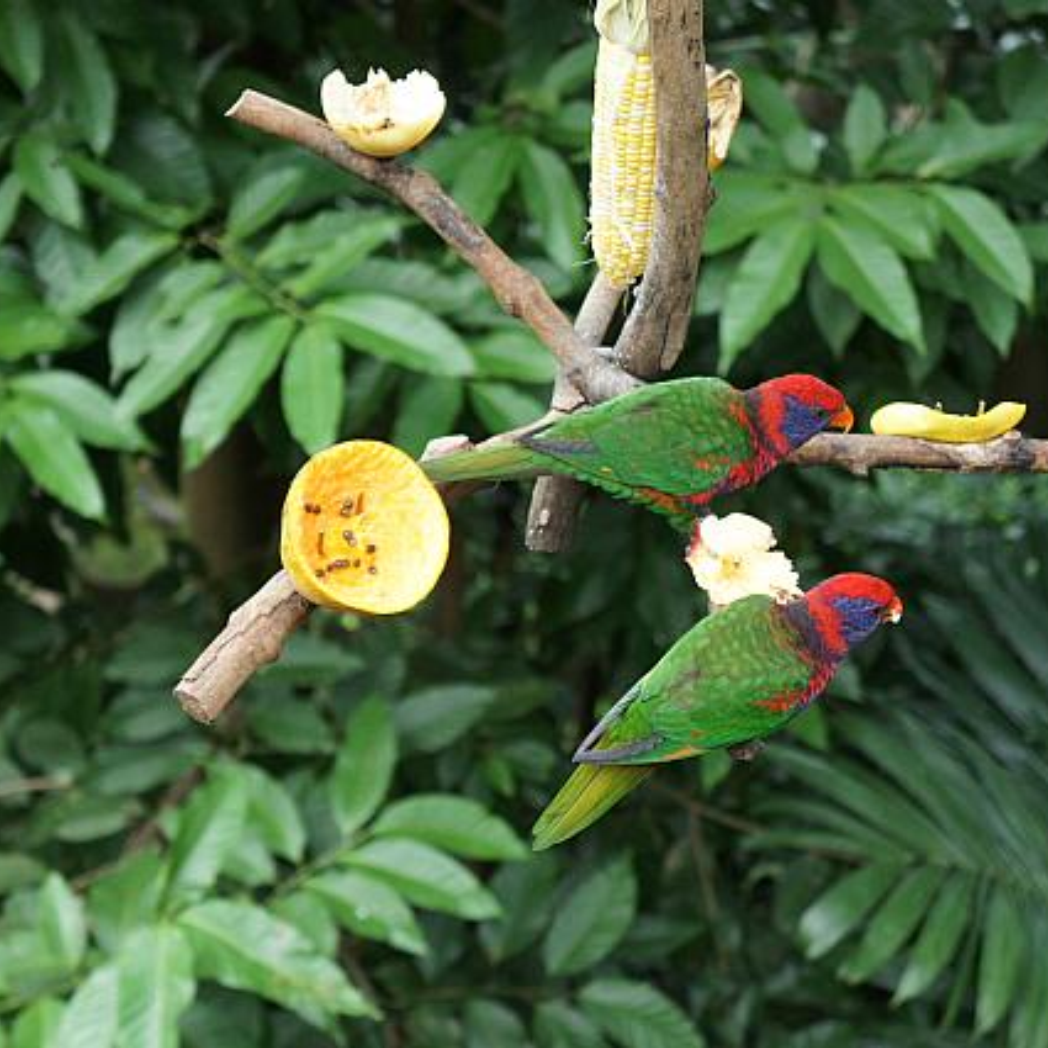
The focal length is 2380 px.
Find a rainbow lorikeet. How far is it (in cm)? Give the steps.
Position in the image: (664, 440)
Edge pixels: (432, 474), (847, 415)
Apparent span = sqrt((847 - 432)**2 + (474 - 415)**2) = 419 px
Real span ~ 25.4 cm
Depth = focal length * real span / apparent span = 2380 * 25.4 / 419 = 144.3 cm
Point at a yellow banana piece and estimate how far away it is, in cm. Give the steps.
Position in the image: (948, 422)
Edge pixels: (869, 422), (1019, 422)
Apparent span = 1019 - 869 = 150 px
Real span ~ 9.3 cm
Depth = focal length * real span / apparent span = 2380 * 9.3 / 150 = 147.6 cm
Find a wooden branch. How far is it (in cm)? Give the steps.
Position in the image: (454, 233)
Edge pixels: (242, 94), (632, 385)
Apparent span = sqrt((632 - 242)**2 + (385 - 94)**2) = 487 px
Real span ~ 31.7 cm
Depth = focal length * real span / apparent span = 2380 * 31.7 / 487 = 154.9 cm
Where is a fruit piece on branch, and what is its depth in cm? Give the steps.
Position in the image: (363, 528)
Edge pixels: (321, 452), (410, 607)
Apparent span = sqrt((410 - 321)**2 + (607 - 452)**2) = 179 px
Real span ~ 10.6 cm
Depth = focal length * real span / apparent span = 2380 * 10.6 / 179 = 140.9 cm
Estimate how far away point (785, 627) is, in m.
1.469
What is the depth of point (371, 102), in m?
1.547
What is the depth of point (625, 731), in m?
1.441
